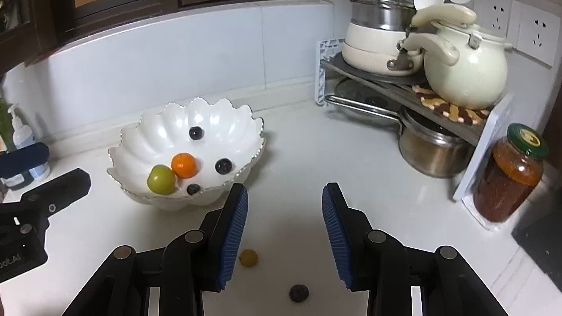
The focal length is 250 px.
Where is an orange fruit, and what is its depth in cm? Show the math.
Position in the image: (183, 165)
Endpoints: (184, 152), (184, 179)
Apparent size = 179 - 152 = 27 px
Actual size: about 4.4 cm
Distance = focal length * actual size / apparent size = 250 * 4.4 / 27 = 40.7 cm
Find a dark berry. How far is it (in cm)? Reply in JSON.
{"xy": [298, 293], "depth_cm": 22.5}
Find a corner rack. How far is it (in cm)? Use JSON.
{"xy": [394, 84], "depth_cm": 41.2}
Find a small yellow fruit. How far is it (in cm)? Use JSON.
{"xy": [248, 257], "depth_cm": 26.1}
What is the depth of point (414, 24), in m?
0.36
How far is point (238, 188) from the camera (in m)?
0.11
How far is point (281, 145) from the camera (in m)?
0.48
